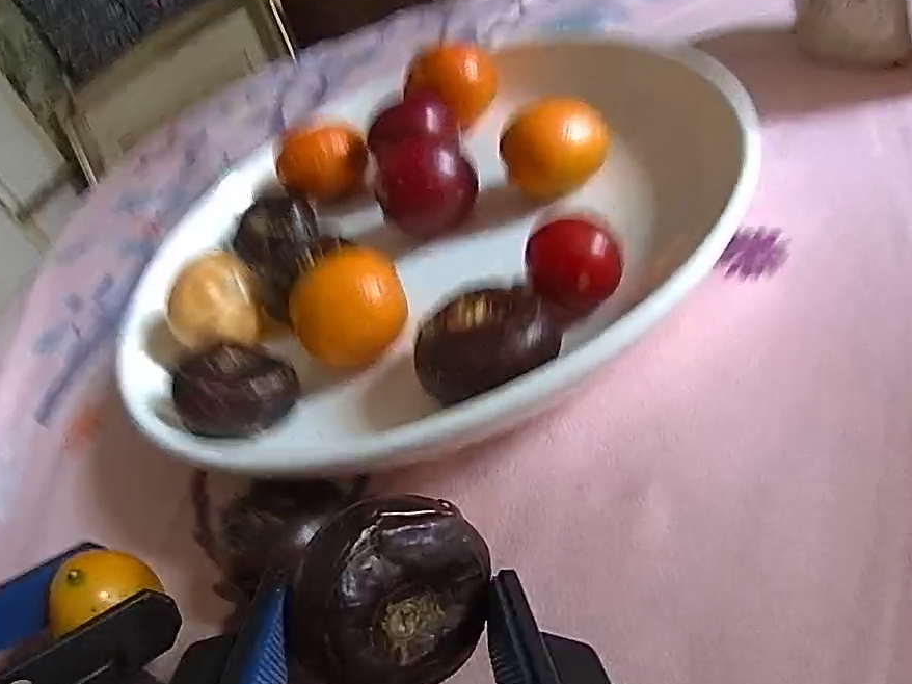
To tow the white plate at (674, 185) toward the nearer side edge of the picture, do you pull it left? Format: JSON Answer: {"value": "no"}
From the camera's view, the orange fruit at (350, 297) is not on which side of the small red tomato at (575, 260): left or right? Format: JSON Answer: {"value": "right"}
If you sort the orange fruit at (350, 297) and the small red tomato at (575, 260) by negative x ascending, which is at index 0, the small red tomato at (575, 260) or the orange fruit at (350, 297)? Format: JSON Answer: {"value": "the small red tomato"}
